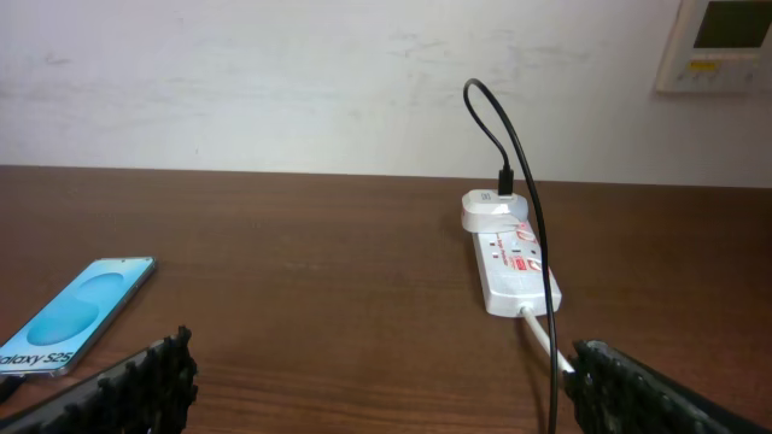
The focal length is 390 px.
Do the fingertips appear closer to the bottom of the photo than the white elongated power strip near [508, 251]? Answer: Yes
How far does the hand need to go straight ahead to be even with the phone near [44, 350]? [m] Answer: 0.162 m
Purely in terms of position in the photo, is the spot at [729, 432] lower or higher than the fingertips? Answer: Lower
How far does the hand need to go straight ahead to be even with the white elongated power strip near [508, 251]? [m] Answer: 0.271 m
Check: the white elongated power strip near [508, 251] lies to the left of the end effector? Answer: No
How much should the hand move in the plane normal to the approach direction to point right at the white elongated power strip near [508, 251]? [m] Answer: 0.124 m right, then 0.123 m down
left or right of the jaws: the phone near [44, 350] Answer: Left
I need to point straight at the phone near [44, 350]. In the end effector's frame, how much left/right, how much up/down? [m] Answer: 0.269 m left, then 0.153 m down
